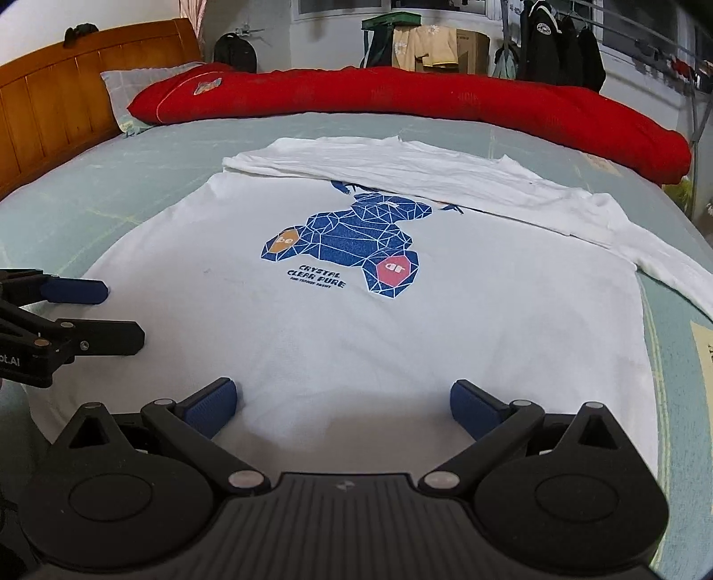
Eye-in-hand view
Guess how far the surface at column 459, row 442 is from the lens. Roughly 0.120 m from the viewpoint.
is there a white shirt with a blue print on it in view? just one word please yes
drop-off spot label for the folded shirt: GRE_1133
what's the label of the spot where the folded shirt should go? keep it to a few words GRE_1133
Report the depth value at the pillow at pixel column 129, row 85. It's 0.929 m away.
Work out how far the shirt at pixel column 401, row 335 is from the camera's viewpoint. Depth: 0.161 m.
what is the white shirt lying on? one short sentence the white shirt is lying on the bed.
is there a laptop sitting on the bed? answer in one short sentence no, there's no laptop on the bed.
